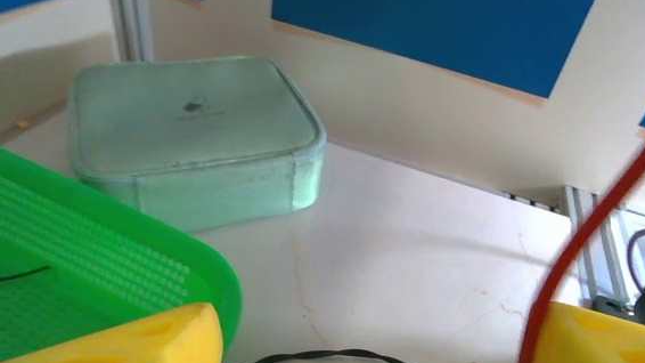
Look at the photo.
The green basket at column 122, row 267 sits 13.8 in from the gripper's fingertips.
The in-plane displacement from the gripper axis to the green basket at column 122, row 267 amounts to 8.1 in to the left and 6.7 in down.
